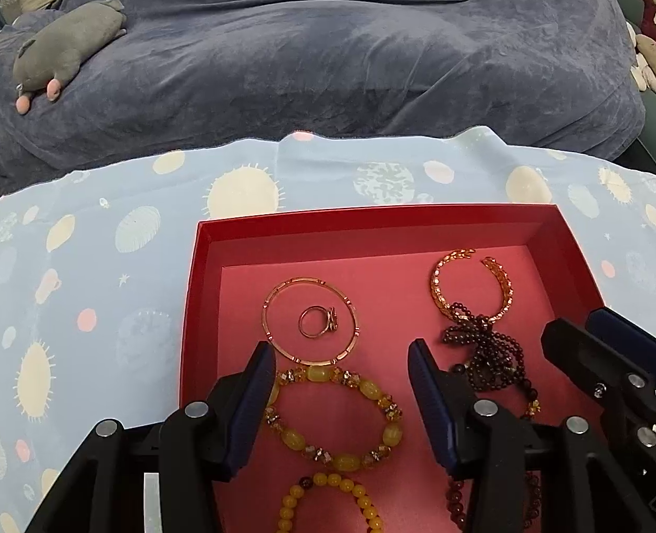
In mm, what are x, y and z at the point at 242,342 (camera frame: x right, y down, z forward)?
(-52, 46, 188)

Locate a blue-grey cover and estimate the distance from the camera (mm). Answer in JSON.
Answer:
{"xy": [340, 52], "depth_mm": 566}

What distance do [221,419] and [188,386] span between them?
0.230ft

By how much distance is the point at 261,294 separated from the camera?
0.672 feet

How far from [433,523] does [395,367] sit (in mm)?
99

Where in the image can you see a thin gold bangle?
[311, 323]

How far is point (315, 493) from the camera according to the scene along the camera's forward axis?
142 millimetres

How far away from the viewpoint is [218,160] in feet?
0.90

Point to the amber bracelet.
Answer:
(332, 417)

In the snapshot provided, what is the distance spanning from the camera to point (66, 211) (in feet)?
0.81

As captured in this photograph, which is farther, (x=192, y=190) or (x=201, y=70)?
(x=201, y=70)

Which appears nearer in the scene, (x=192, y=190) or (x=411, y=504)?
(x=411, y=504)

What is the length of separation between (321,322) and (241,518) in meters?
0.13

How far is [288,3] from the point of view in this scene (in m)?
0.68

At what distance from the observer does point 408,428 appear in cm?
16.1

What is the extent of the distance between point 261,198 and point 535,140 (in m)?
0.81

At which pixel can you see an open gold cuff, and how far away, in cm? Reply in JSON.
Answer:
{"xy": [471, 283], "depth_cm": 20.8}

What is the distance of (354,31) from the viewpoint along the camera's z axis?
0.57 m

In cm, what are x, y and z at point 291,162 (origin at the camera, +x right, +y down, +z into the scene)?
(-3.2, -9.1, 27.0)

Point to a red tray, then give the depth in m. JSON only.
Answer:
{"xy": [376, 218], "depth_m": 0.188}

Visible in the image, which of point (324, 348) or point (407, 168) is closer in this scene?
point (324, 348)

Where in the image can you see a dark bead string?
(484,352)

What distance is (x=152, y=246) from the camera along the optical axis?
22.7 cm
